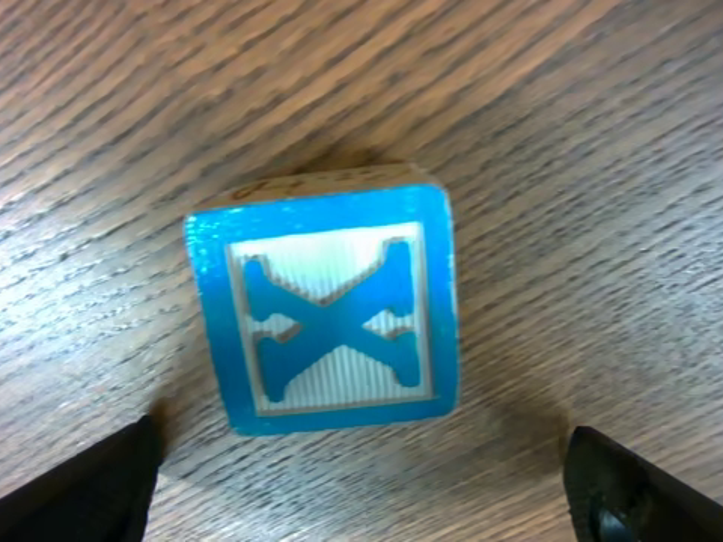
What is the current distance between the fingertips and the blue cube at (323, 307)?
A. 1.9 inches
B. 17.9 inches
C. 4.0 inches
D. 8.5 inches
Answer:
A.
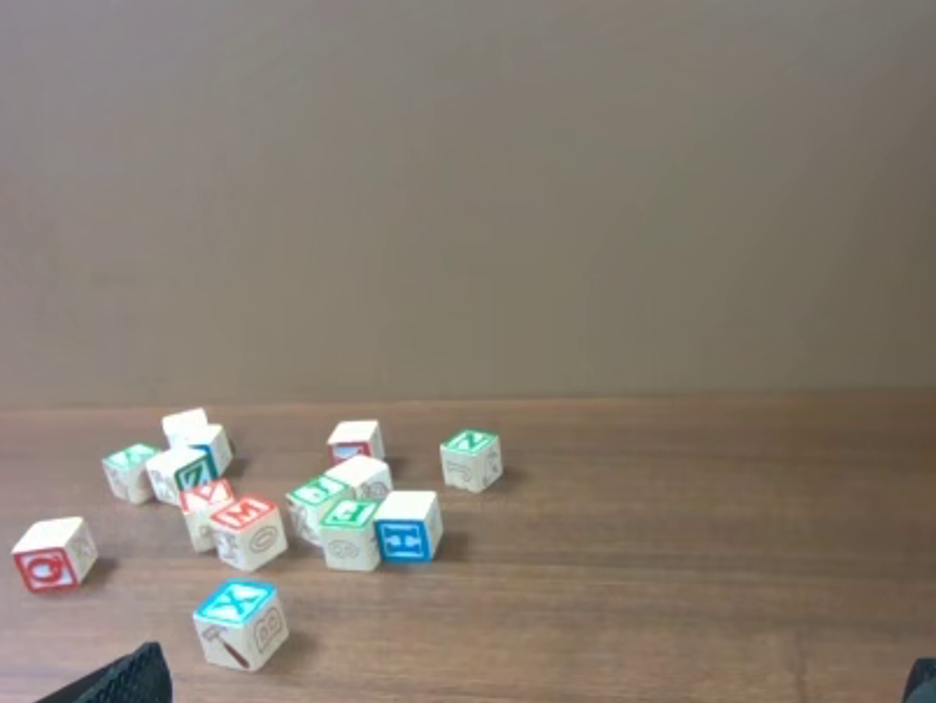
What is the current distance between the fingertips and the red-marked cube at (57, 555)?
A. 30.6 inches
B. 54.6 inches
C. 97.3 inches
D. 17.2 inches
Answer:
D.
